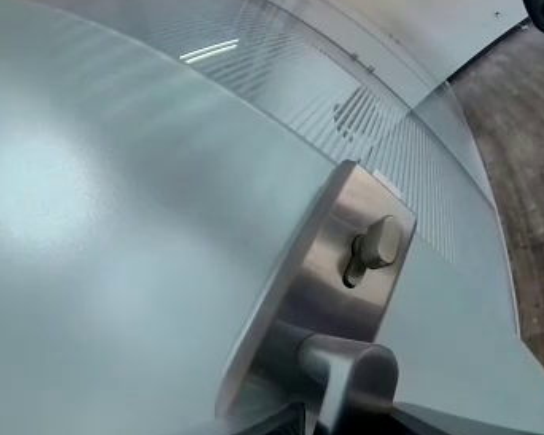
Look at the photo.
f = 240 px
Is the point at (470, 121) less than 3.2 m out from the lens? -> Yep
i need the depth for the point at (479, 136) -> The depth is 176.4 cm.
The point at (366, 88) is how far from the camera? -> Somewhere near 93.4 cm.
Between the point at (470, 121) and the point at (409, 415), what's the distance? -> About 309.5 cm, straight-line.
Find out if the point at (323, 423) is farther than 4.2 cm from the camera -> Yep
